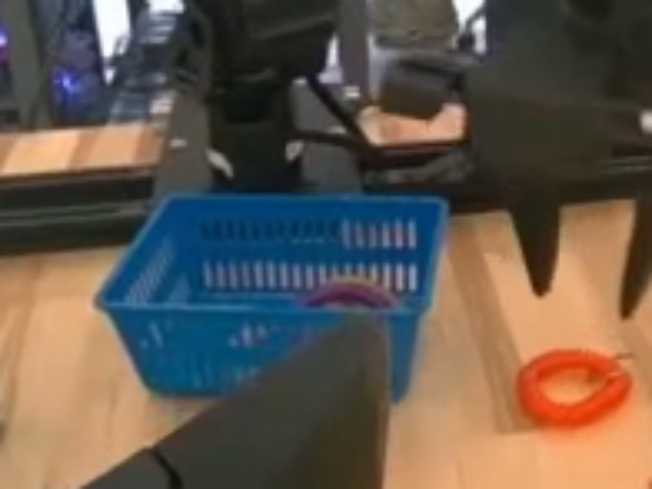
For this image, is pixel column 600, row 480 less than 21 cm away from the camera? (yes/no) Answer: No.
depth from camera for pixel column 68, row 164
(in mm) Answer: 786 mm.
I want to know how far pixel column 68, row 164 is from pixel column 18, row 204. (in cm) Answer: 8.0 cm.
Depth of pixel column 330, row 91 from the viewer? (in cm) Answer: 76.4 cm.
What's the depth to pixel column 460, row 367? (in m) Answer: 0.540 m.
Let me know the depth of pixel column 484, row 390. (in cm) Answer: 51.8 cm.
